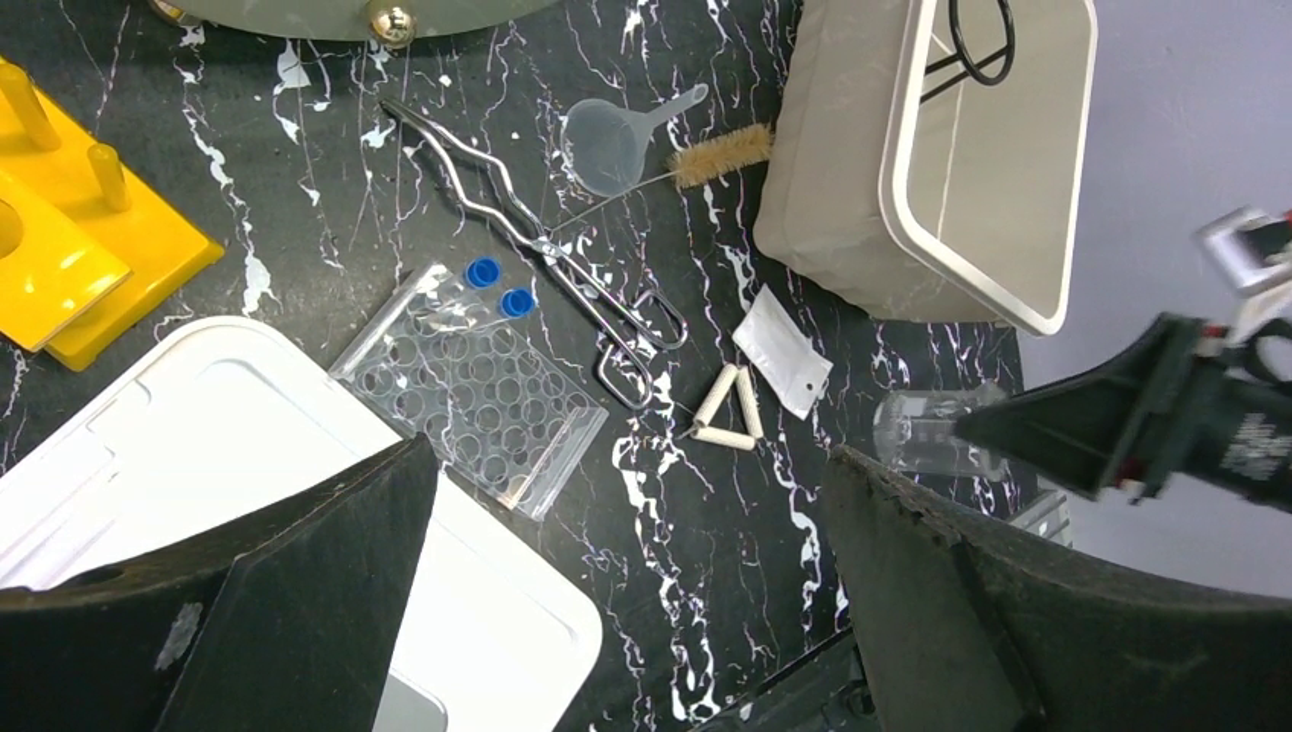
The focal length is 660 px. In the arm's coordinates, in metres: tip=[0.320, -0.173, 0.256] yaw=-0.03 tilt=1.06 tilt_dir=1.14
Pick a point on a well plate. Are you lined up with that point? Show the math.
Well plate: pixel (480, 404)
Going straight down, the gripper lands at: (368, 427)
Offset right in the picture: about 0.059 m
Offset up in the picture: about 0.012 m
Picture right, in the arm's axes = (cos(yaw), sin(yaw)) = (cos(-0.03), sin(-0.03)) = (1.000, -0.030)
Picture up, in the arm's axes = (-sin(yaw), cos(yaw)) = (0.030, 1.000)
Move = offset right * picture right + offset up * picture up = 0.059 * (1.000, -0.030) + 0.012 * (0.030, 1.000) = (0.059, 0.010) m
New position = tip + move = (0.320, -0.173) + (0.059, 0.010) = (0.379, -0.163) m
Distance to move = sqrt(0.059^2 + 0.010^2) = 0.060 m
Lined up (within 0.02 m)? 0.060 >= 0.02, so no
